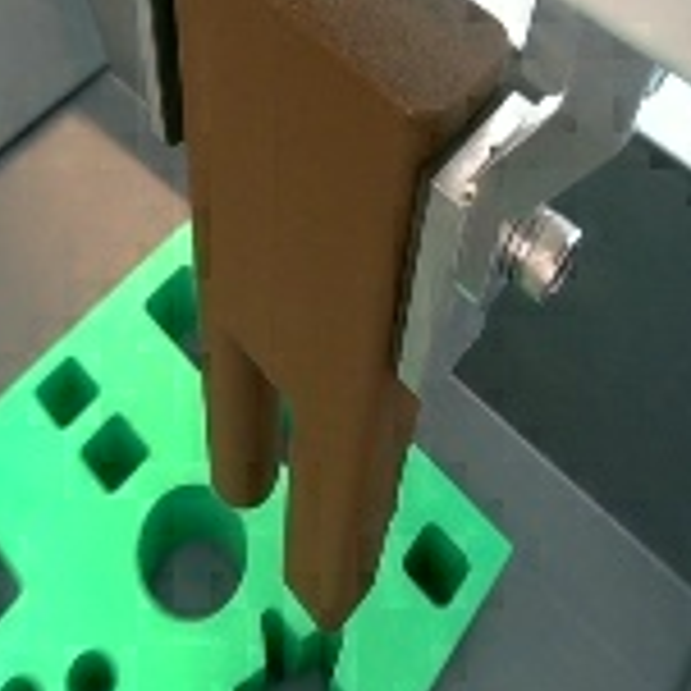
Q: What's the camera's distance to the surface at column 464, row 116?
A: around 10.2 centimetres
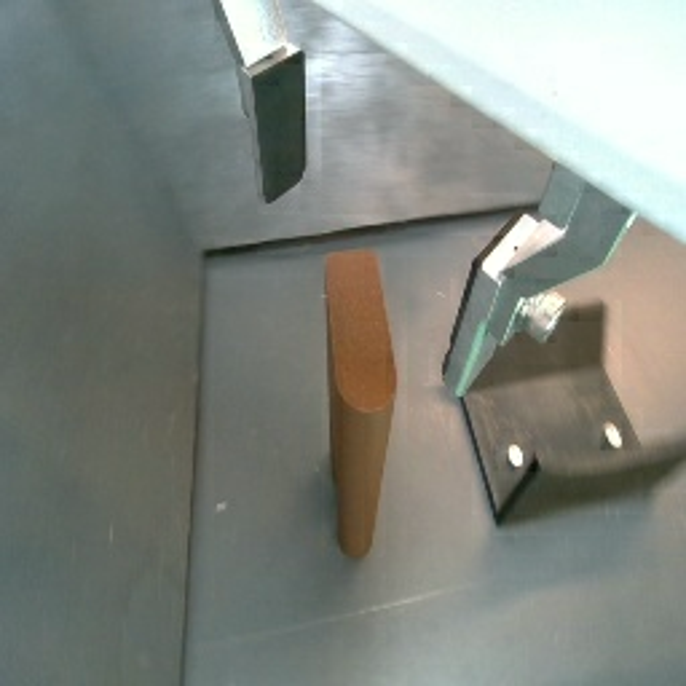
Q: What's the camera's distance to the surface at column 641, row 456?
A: around 24.7 centimetres
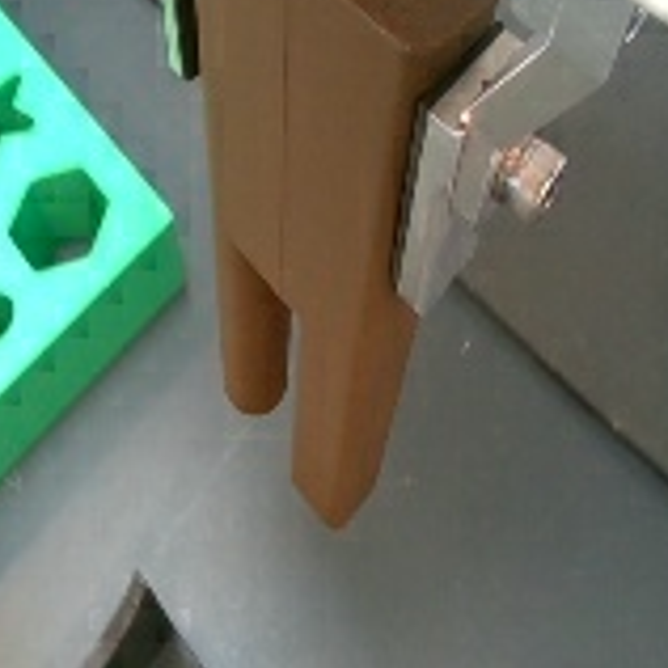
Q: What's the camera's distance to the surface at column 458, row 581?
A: around 33.2 centimetres
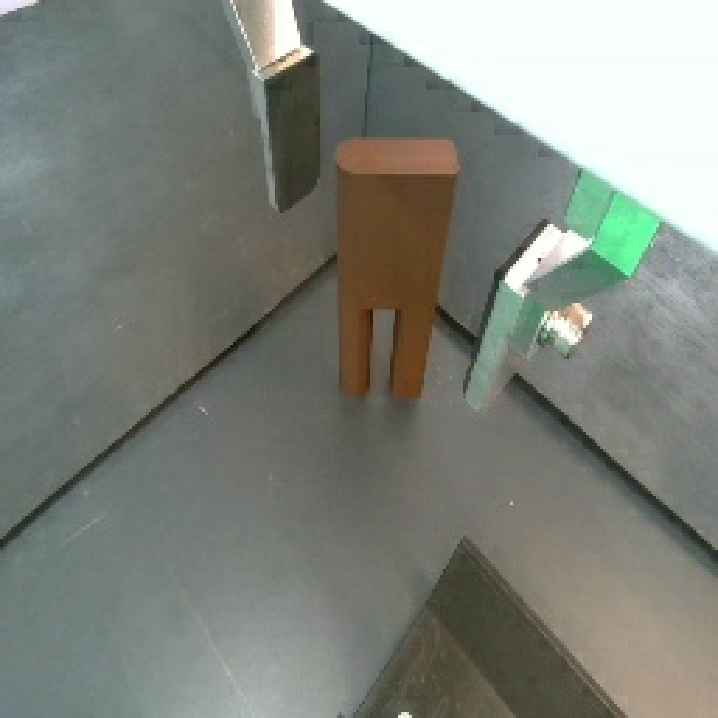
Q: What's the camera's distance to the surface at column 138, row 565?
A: around 27.9 centimetres
